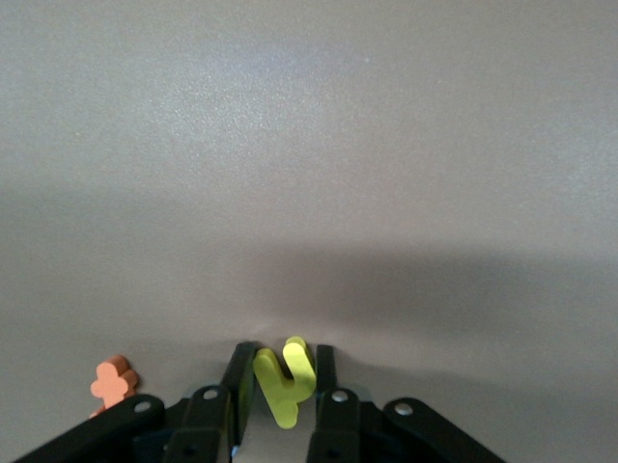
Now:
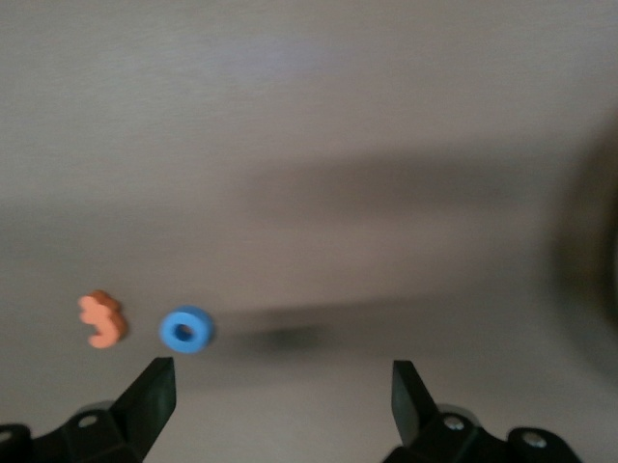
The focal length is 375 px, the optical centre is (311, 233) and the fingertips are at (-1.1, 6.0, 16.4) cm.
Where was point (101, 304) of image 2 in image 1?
[120, 376]
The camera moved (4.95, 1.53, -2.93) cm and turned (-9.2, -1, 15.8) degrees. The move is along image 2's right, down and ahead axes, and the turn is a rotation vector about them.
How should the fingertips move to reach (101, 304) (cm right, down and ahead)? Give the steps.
Match in image 1: (120, 376)
Lens distortion: small
Without the rotation = (120, 376) rotated by (9.2, 1, -15.8) degrees = (174, 352)
Shift in x = 174 - 101 = 73 px
Pixels from centre = 174 - 311 = -137 px
Depth = (focal length * move right - pixels from centre * move ahead) / shift = (375 * 4.95 - (-137) * (-2.93)) / 73 = (1856.25 - 401.41) / 73 = 1454.84 / 73 = 19.9 cm
Right of the camera = (x - centre x) * depth / focal length = (101 - 311) * 19.9 / 375 = -11.1 cm
Down from the camera = (y - centre y) * depth / focal length = (304 - 233) * 19.9 / 375 = 3.8 cm
Offset = (right, down, depth) - fingertips = (-11.1, 3.8, 19.9) - (-1.1, 6.0, 16.4) = (-10.0, -2.2, 3.5) cm
Would the fingertips close on that exact spot? no
